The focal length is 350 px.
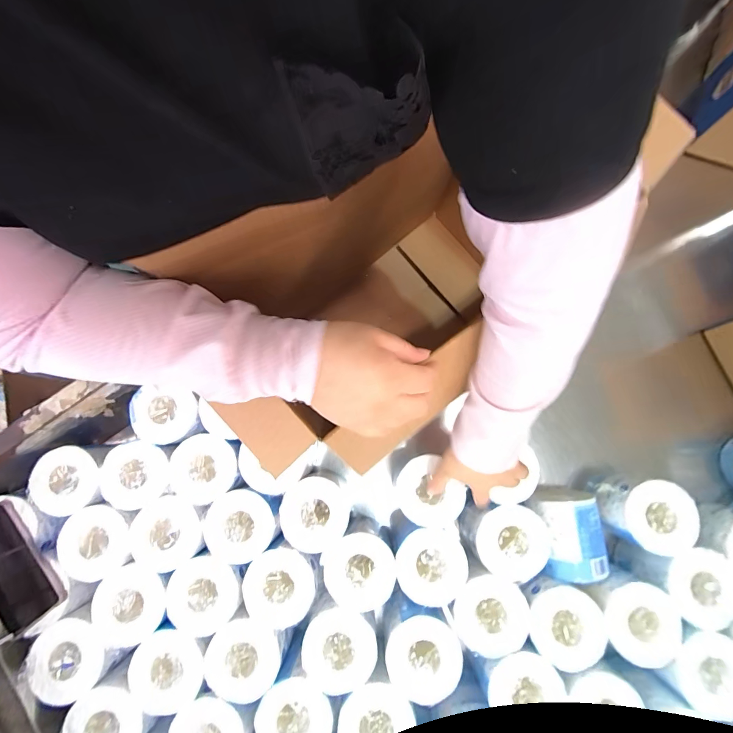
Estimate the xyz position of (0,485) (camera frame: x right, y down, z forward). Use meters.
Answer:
(-0.578, 0.188, 0.550)

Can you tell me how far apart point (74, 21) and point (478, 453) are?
0.405m

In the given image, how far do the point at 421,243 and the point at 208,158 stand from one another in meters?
0.552

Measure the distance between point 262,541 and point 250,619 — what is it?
3.91 inches

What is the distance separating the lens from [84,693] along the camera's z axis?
1.492ft

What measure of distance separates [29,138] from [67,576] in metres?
0.579

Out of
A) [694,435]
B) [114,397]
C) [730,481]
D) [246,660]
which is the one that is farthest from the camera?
[694,435]

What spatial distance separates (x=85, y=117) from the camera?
0.458 ft

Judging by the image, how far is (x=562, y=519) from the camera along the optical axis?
0.507 meters

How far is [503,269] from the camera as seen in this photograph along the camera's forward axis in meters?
0.235

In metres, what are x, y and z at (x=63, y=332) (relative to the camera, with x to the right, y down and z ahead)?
(-0.209, -0.023, 0.241)

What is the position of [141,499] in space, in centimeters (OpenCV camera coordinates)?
(-32.2, 19.0, 50.0)

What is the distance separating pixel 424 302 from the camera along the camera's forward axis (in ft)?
2.173

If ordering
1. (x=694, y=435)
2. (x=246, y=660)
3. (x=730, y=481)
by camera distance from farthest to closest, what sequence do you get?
(x=694, y=435)
(x=730, y=481)
(x=246, y=660)

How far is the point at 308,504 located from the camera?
49.8 centimetres

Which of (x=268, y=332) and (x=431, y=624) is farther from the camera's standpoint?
(x=431, y=624)

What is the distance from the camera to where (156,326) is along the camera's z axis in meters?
0.251

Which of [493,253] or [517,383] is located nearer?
[493,253]

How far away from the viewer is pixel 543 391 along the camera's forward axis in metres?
0.318

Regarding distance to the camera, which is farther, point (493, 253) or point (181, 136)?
point (493, 253)

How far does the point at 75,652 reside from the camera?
0.462 metres

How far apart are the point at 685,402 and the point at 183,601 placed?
0.992 meters

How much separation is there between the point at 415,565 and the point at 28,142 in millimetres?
543
